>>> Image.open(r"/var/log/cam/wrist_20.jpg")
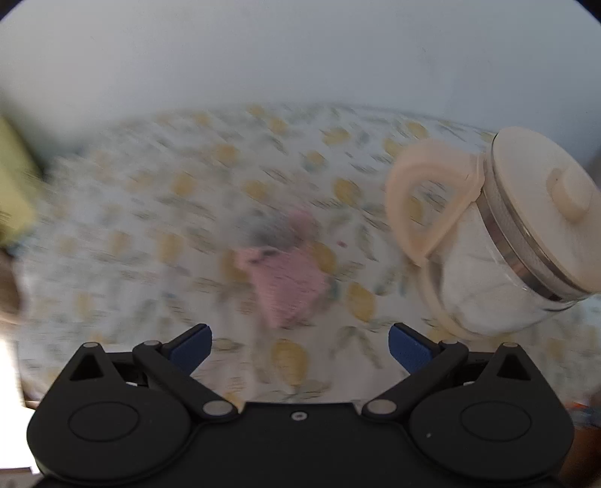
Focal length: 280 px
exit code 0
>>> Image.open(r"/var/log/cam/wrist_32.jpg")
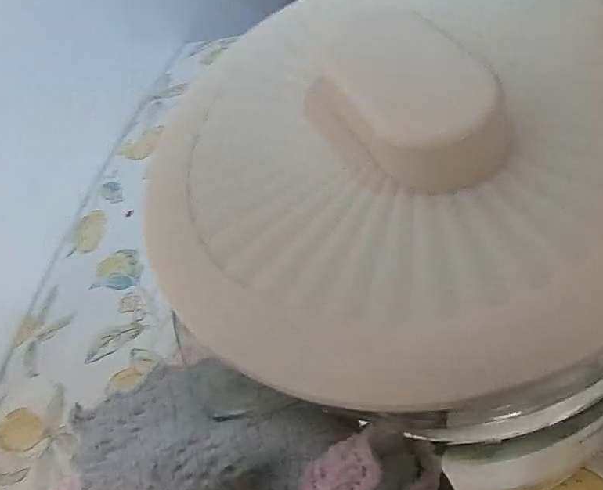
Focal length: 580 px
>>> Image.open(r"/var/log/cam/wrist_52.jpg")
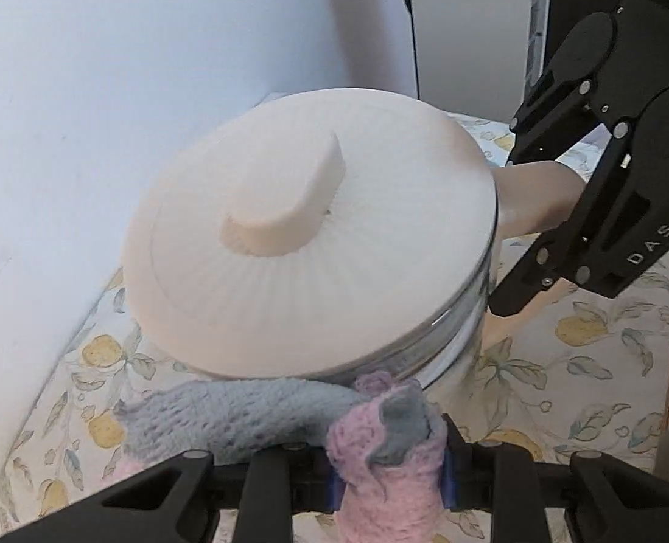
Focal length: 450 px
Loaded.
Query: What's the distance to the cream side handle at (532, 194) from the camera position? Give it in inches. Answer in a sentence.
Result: I'd estimate 6.5 in.
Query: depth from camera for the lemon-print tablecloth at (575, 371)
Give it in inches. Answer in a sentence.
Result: Its depth is about 9.7 in.
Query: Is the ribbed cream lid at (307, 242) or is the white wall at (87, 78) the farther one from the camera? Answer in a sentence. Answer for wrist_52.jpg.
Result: The white wall is farther.
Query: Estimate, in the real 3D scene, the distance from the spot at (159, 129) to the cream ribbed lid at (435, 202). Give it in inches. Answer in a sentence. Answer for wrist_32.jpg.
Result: My estimate is 14.1 in.
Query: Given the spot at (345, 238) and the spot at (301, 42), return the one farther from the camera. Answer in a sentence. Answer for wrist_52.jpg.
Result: It would be the spot at (301, 42).
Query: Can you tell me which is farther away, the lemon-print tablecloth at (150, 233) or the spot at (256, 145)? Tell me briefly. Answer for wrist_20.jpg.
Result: Probably the spot at (256, 145).
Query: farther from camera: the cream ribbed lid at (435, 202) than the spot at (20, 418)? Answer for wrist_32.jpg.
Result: No
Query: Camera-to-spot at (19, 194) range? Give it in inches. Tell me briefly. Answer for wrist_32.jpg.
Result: Depth: 15.2 in.
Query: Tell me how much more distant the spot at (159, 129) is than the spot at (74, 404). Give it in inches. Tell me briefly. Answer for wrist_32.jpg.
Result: 4.5 in.
